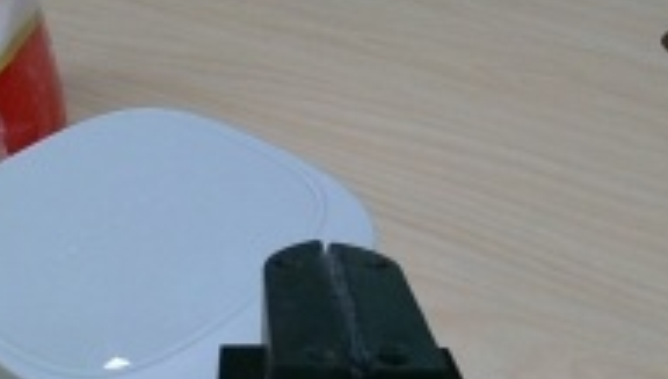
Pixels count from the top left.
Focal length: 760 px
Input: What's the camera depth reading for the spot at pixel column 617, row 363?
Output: 26.2 centimetres
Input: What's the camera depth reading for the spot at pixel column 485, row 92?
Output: 40.9 centimetres
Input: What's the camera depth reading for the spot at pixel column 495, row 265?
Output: 30.1 centimetres
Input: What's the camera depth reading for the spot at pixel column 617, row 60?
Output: 43.1 centimetres
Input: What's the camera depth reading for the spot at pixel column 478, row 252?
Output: 30.8 centimetres
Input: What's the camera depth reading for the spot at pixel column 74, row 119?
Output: 39.8 centimetres
